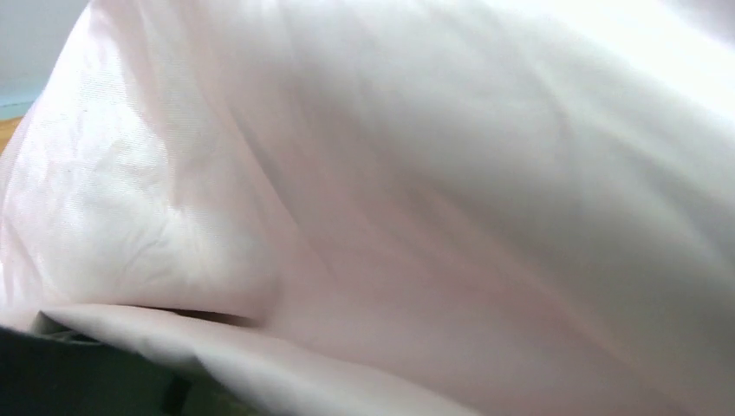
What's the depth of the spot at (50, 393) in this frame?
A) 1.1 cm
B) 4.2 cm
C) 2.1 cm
B
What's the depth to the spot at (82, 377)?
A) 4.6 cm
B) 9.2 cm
A
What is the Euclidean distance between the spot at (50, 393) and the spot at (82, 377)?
0.4 cm
